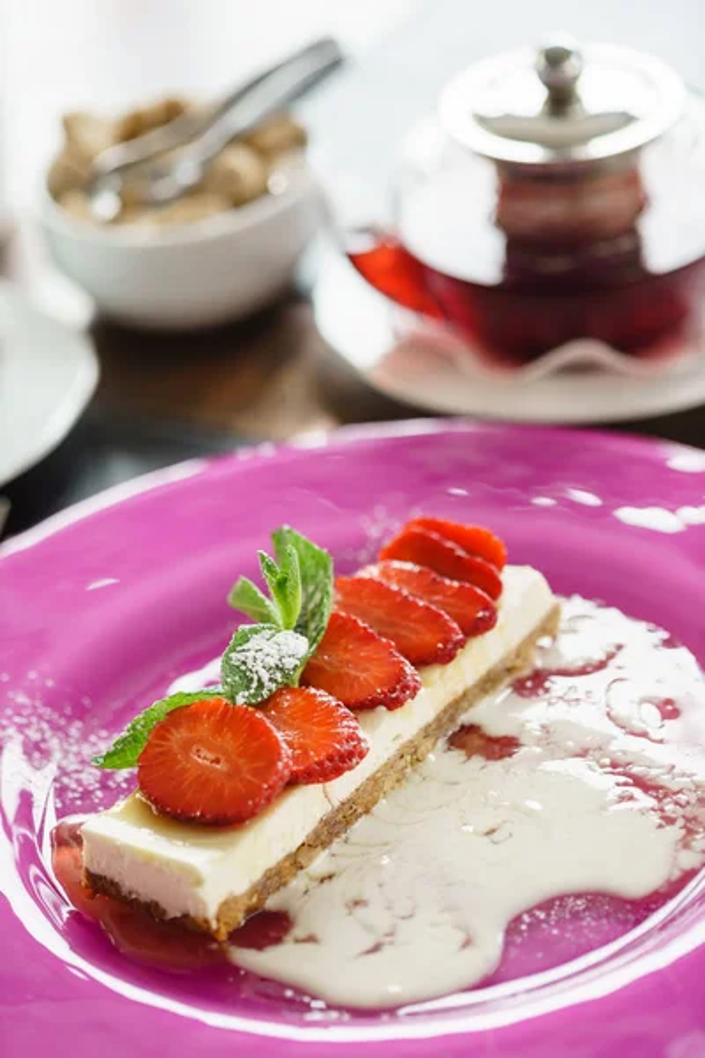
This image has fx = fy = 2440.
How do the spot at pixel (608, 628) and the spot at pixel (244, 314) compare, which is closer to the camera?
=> The spot at pixel (608, 628)
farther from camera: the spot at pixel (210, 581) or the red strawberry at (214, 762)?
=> The spot at pixel (210, 581)
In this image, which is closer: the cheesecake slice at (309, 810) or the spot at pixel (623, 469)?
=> The cheesecake slice at (309, 810)
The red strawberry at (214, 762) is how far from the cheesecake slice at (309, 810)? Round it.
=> 0.03 meters
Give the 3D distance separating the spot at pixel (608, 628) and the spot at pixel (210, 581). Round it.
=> 0.10 meters
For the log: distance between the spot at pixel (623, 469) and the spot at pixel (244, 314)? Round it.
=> 0.15 meters
